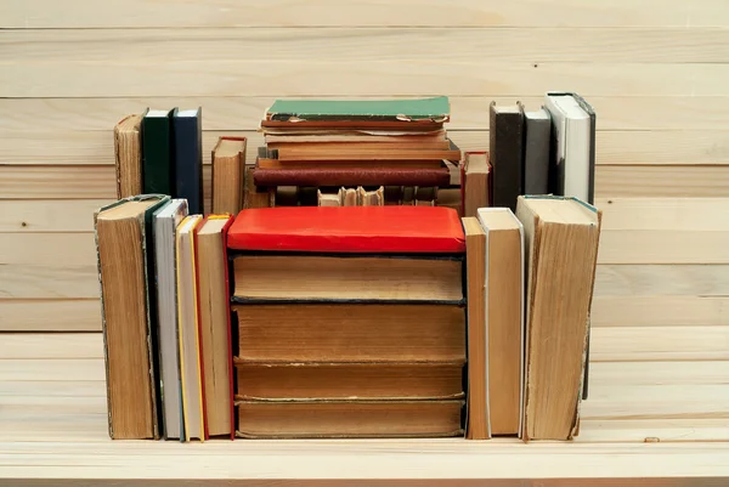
the depth at the red book at pixel (349,228)?
Answer:
4.1 feet
Please tell me how long the old book at pixel (558,316) is.
Answer:
0.7 feet
Let me know the depth of the upright book at pixel (128,315).
Answer:
4.1 feet
The red book at pixel (349,228): how long?
Answer:
0.7 feet
Longest visible extent of the upright book at pixel (128,315)?
Answer:
0.7 feet
